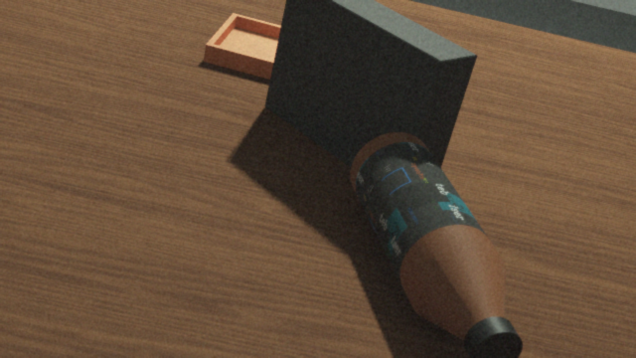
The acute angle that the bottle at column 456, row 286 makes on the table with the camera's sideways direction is 76 degrees.
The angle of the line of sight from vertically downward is 61 degrees.
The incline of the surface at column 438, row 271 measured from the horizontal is 57 degrees.
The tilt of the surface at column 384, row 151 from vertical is 54 degrees.
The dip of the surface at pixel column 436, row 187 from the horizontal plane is 1 degree.
